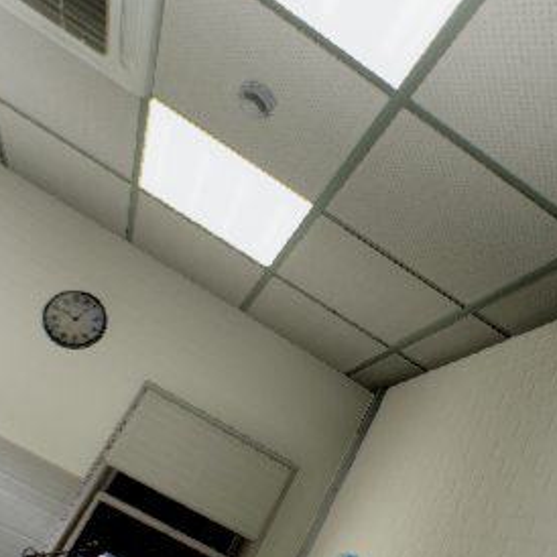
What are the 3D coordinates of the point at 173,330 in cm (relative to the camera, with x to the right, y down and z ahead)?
(-79, 43, 512)

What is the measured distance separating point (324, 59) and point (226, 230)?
176 cm

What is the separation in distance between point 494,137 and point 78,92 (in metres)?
2.31

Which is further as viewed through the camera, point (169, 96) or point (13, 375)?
point (13, 375)

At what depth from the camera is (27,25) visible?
137 inches

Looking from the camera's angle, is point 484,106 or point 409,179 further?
point 409,179

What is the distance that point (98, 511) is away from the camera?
184 inches

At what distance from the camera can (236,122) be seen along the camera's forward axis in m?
3.25

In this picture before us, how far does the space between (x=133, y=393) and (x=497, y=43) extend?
11.9 ft

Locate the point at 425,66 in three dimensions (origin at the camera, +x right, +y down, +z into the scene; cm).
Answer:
(54, -74, 241)

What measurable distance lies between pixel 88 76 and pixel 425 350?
2503 millimetres

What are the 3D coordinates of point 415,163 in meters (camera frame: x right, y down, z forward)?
(0.59, -0.47, 2.82)

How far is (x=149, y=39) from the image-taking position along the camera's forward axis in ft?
9.89

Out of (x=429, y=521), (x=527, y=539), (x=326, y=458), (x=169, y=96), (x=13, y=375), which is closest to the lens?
(x=527, y=539)

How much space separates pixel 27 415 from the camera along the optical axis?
466 centimetres

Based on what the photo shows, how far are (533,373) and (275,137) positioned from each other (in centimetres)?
169

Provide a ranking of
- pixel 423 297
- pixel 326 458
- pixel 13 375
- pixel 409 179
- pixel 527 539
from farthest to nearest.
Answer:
pixel 326 458 > pixel 13 375 > pixel 423 297 > pixel 409 179 > pixel 527 539

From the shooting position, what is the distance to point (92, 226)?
5232 mm

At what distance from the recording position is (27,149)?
4717 millimetres

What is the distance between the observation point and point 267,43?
8.92ft

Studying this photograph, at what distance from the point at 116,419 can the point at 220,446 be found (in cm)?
78

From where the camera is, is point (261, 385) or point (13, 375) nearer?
point (13, 375)

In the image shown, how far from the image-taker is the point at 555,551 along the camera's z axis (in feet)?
7.04
